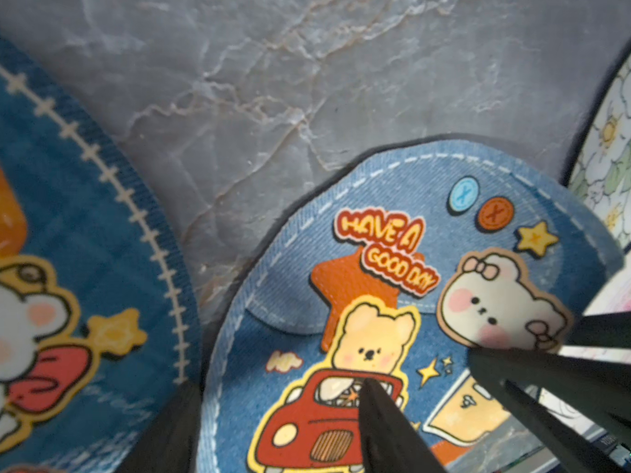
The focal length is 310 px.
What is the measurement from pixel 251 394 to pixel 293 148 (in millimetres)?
79

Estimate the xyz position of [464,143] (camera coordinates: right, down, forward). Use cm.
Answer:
(5.3, -3.2, 12.0)

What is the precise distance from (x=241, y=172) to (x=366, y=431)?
77mm

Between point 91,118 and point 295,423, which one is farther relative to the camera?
point 295,423

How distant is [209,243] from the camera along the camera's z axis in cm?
8.4

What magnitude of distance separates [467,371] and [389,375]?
4.7 centimetres

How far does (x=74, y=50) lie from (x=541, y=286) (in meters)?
0.18

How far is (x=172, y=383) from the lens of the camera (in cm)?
9.0

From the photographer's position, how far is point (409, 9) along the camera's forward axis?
0.309ft

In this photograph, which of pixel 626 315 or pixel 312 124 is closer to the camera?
pixel 312 124

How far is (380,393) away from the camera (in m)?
0.09

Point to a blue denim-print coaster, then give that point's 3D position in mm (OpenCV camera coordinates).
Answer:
[377,256], at (21, 6, 114)

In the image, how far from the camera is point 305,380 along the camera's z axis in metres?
0.12

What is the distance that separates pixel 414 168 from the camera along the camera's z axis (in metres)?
0.11

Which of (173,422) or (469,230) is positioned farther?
(469,230)

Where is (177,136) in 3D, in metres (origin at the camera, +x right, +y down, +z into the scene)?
(-0.034, -0.023, 0.071)

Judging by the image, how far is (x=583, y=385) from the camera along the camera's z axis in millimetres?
112

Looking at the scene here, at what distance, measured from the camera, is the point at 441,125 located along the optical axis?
0.12 m
